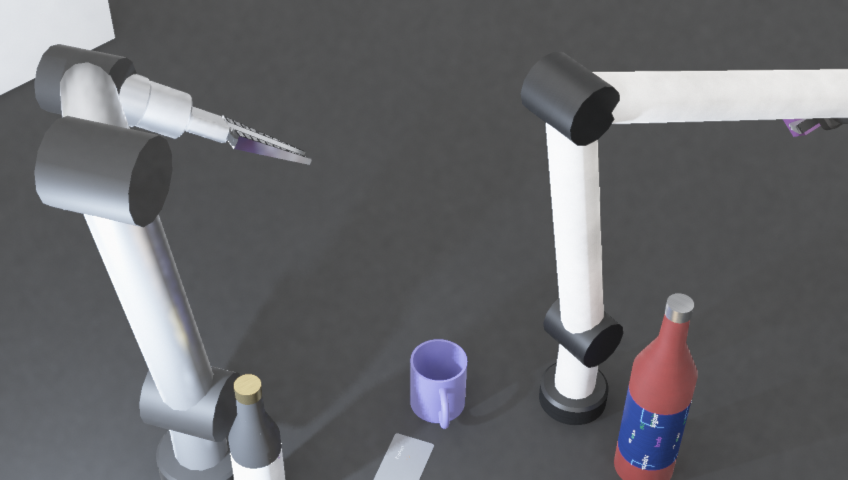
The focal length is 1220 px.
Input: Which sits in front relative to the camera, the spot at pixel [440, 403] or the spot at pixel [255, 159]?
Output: spot at pixel [440, 403]
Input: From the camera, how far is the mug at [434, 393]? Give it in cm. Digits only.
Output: 157
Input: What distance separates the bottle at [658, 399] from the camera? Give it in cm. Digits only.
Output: 142
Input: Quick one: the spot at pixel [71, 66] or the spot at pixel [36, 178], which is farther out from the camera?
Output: spot at pixel [71, 66]
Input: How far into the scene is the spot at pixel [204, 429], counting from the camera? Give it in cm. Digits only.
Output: 143
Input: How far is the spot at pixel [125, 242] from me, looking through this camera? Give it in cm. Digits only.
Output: 117
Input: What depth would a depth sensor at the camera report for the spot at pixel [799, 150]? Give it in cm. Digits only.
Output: 204
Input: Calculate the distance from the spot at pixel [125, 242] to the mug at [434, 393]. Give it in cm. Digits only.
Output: 54
